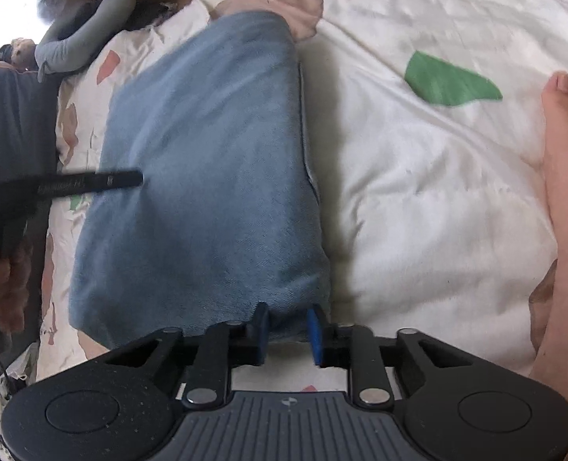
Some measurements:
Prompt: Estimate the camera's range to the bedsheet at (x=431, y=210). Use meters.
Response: 0.150

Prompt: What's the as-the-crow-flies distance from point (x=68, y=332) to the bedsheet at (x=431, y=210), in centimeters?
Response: 53.6

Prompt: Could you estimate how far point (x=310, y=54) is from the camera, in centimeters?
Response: 22.4

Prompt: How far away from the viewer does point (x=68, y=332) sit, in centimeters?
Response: 37.6

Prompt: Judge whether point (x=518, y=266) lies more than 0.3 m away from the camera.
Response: No

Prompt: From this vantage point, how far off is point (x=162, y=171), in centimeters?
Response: 19.8

